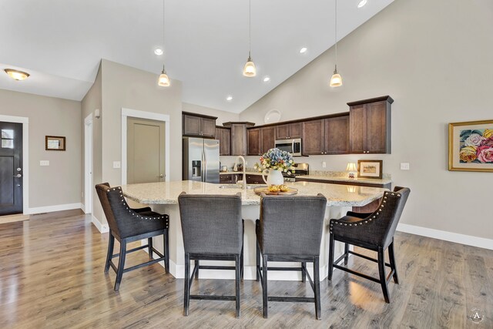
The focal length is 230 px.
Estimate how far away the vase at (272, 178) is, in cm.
247.9
